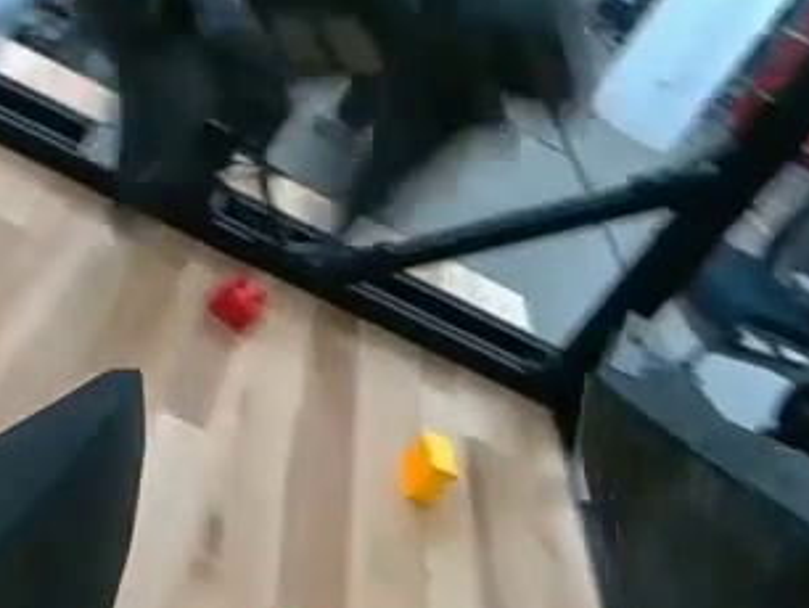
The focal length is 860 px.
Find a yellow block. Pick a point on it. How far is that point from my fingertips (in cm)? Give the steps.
Where the fingertips would meet: at (373, 413), depth ≈ 11.0 cm
Yellow block: at (432, 456), depth ≈ 54.8 cm
Ahead = object depth - fingertip depth = 54.8 - 11.0 = 43.8 cm
Right of the fingertips ≈ 7.9 cm
Down from the fingertips ≈ 10.4 cm
Total distance = √(ahead² + right² + down²) = √(43.8² + 7.9² + 10.4²) = 45.7 cm
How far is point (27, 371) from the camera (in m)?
0.487
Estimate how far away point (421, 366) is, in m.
0.687
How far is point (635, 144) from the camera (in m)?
5.291
